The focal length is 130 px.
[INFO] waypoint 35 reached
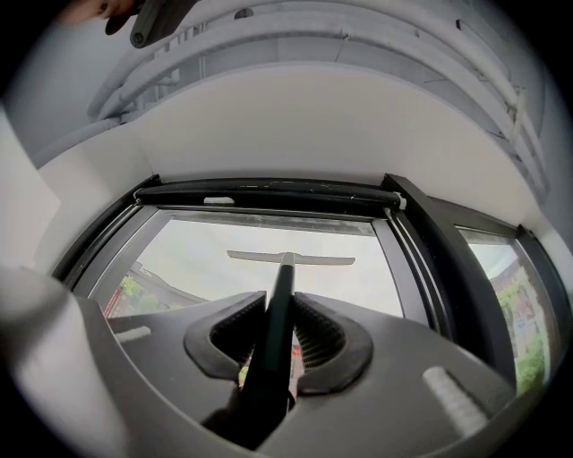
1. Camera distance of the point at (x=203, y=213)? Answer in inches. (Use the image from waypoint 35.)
16
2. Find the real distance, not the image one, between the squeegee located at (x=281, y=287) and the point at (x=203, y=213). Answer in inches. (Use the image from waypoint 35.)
16
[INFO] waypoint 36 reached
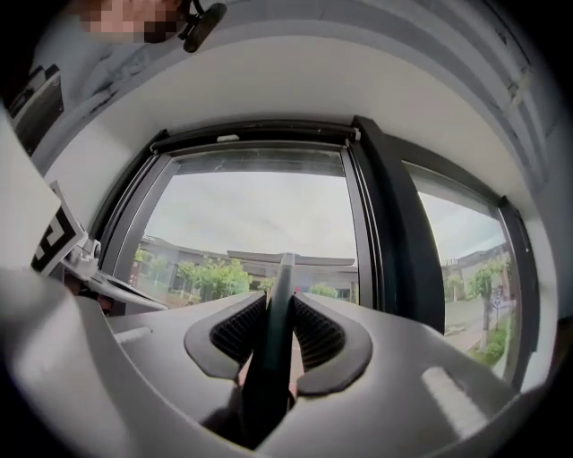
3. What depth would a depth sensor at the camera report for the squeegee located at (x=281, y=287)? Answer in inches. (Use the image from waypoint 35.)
4
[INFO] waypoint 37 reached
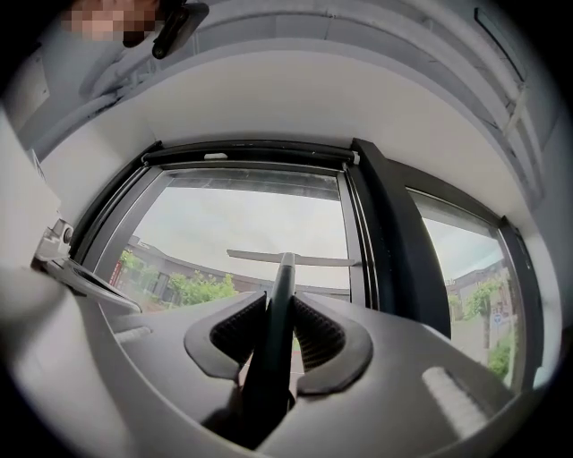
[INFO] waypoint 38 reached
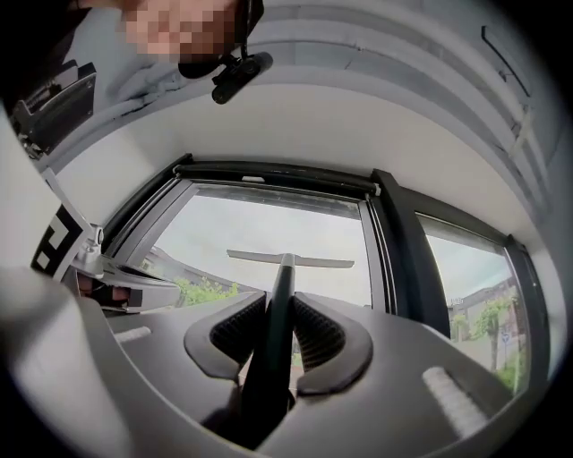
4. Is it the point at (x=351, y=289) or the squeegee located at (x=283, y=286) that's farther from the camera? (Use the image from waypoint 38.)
point at (x=351, y=289)
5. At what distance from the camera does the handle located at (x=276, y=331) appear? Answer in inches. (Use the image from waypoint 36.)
3
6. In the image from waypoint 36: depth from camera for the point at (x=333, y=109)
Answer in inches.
15
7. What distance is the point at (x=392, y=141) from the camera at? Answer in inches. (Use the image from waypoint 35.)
11
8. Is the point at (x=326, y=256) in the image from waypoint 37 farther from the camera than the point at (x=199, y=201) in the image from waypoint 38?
No
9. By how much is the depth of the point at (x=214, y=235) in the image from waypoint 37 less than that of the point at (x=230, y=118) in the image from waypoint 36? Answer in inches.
4
